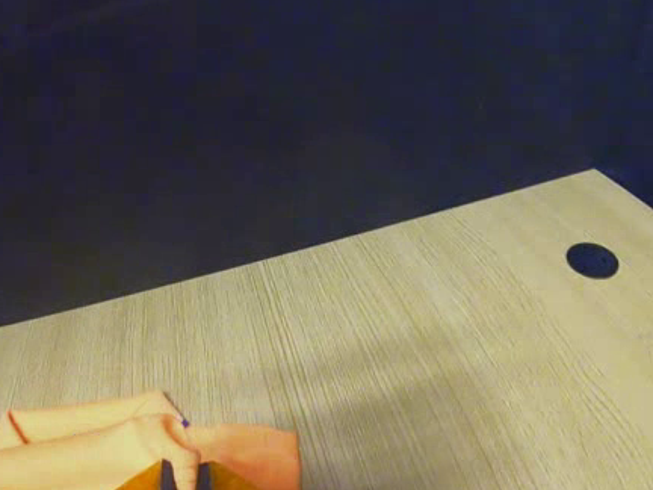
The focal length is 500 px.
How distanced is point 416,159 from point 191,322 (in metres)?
0.266

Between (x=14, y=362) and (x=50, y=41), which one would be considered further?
(x=14, y=362)

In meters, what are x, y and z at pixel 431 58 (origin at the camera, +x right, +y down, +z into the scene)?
(0.096, -0.169, 0.366)

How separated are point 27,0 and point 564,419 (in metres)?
0.464

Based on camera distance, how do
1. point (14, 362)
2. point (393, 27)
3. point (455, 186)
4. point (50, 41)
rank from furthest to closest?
1. point (455, 186)
2. point (14, 362)
3. point (393, 27)
4. point (50, 41)

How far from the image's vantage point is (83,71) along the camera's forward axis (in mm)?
280

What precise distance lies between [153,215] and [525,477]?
14.36 inches

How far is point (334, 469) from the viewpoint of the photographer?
0.910 ft

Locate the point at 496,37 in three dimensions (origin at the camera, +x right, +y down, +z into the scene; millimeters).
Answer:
(161, -197, 368)

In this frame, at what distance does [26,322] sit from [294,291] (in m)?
0.285

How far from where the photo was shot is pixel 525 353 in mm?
338

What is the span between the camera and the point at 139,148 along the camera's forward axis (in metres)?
0.342

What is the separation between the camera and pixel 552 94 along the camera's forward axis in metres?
0.434

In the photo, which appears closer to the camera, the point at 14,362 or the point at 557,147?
the point at 14,362

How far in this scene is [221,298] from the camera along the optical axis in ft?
1.430

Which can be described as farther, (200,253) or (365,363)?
(200,253)

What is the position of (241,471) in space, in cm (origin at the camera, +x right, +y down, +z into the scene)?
(-4.4, 15.9, 26.9)

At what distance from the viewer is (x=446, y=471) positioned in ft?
0.876

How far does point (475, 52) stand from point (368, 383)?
1.024ft

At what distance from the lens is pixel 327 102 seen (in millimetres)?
367

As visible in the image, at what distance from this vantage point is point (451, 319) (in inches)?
14.87

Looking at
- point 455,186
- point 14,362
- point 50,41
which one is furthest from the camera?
point 455,186

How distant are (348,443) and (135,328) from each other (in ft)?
0.767
